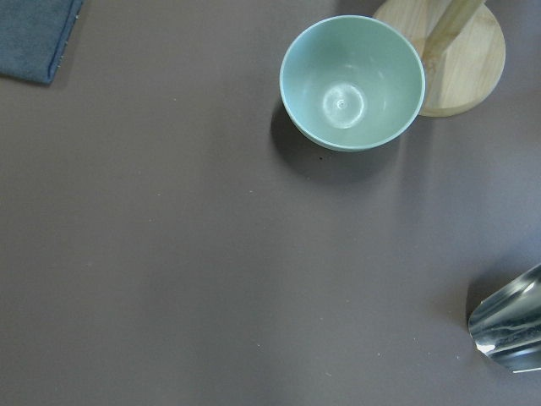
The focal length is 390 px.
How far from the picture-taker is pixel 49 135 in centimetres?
41.7

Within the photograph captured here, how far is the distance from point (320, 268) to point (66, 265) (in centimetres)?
25.6

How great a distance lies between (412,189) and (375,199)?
0.127 ft

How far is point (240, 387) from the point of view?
14.63 inches

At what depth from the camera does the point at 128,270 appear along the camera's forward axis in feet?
1.29

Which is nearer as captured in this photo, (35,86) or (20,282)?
(20,282)

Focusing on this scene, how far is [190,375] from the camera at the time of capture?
1.227 ft

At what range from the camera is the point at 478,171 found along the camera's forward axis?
40.2cm

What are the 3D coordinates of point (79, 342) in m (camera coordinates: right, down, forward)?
(-0.188, 0.138, 0.381)

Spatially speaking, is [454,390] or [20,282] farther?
[20,282]

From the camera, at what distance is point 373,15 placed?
43.6 cm

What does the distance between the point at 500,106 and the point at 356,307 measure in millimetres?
262

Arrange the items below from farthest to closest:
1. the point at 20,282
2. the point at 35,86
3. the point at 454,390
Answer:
1. the point at 35,86
2. the point at 20,282
3. the point at 454,390

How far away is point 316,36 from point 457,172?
198mm

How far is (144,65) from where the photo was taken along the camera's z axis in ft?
1.41

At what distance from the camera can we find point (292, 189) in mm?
403

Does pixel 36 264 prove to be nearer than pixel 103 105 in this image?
Yes

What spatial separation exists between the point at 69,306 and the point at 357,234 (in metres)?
0.29

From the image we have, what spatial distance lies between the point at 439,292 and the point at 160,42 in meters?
0.40

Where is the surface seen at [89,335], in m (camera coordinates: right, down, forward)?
(-0.178, 0.131, 0.382)

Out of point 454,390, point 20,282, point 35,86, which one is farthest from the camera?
point 35,86

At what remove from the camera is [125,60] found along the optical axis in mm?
430

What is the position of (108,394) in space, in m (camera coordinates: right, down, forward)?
(-0.156, 0.184, 0.373)
